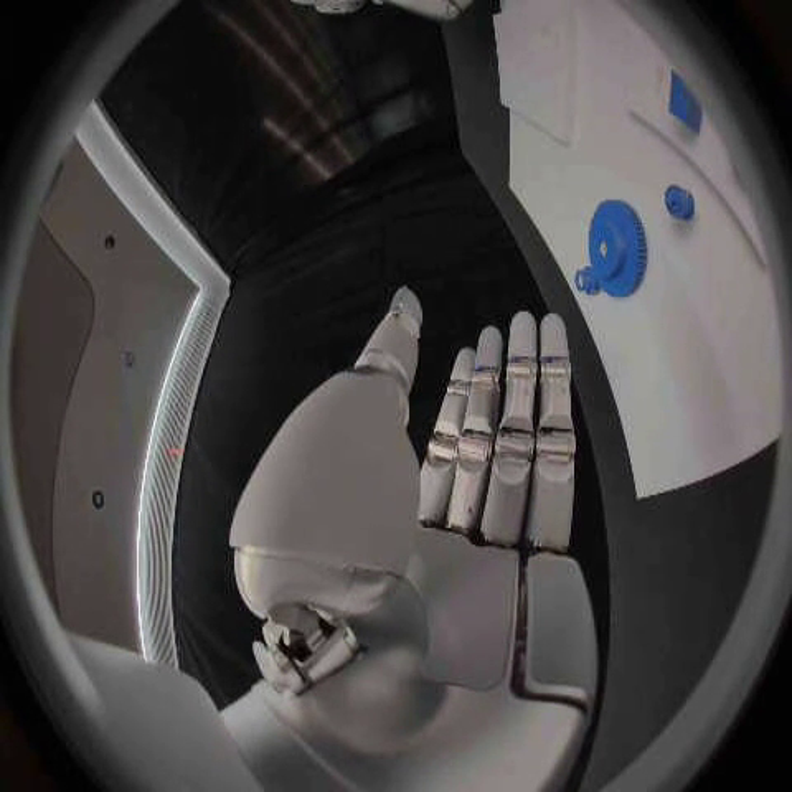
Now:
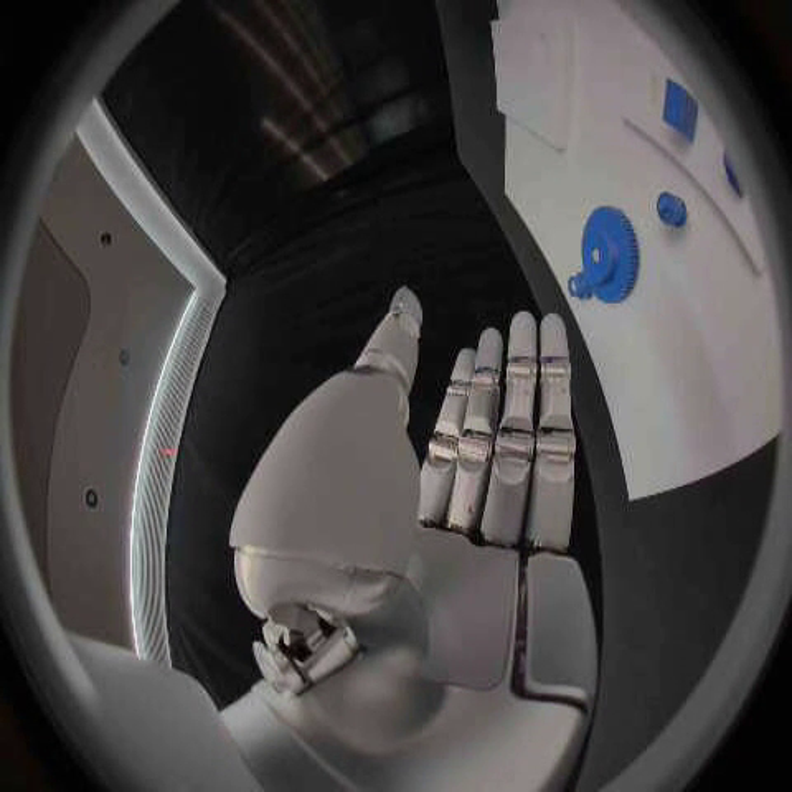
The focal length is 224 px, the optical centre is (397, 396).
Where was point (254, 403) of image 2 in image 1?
[259, 403]
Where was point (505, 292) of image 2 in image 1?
[509, 289]
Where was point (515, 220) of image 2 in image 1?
[520, 214]
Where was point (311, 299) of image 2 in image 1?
[314, 298]
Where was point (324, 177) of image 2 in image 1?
[326, 175]
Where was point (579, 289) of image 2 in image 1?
[587, 283]
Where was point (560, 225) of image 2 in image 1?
[565, 218]
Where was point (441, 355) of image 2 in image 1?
[441, 354]
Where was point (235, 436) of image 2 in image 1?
[240, 436]
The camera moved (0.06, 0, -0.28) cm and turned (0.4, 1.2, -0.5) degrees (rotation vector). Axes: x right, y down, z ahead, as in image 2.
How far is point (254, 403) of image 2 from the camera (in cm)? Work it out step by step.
In image 1: (259, 403)
Lens distortion: too large to triangulate
Estimated depth: about 87.8 cm
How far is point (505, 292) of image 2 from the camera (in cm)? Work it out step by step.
In image 1: (509, 289)
Lens distortion: too large to triangulate
Estimated depth: about 72.2 cm
